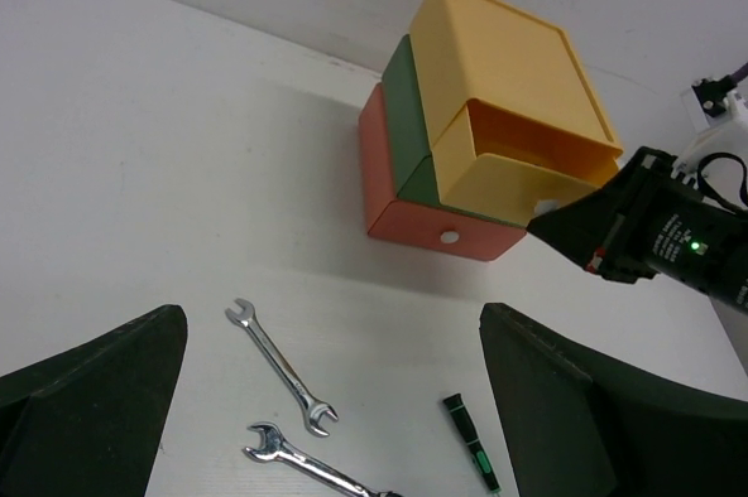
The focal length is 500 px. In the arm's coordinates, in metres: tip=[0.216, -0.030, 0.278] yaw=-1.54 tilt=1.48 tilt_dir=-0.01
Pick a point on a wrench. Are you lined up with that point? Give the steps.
Wrench: pixel (244, 318)
Where the gripper would land if lowered vertically: (192, 476)
Offset right in the picture ≈ 0.023 m
Offset up in the picture ≈ 0.139 m
Picture right, in the arm's axes = (cos(yaw), sin(yaw)) = (cos(-1.54), sin(-1.54)) = (0.031, -1.000)
Picture up, in the arm's axes = (-sin(yaw), cos(yaw)) = (1.000, 0.031)
Move = offset right × picture right + offset up × picture up = 0.023 × (0.031, -1.000) + 0.139 × (1.000, 0.031) = (0.140, -0.019) m
Target = tip + move = (0.216, -0.030) + (0.140, -0.019) = (0.356, -0.049) m
Distance to move = √(0.140² + (-0.019)²) = 0.141 m
Lined up (within 0.02 m)? 0.141 ≥ 0.02, so no
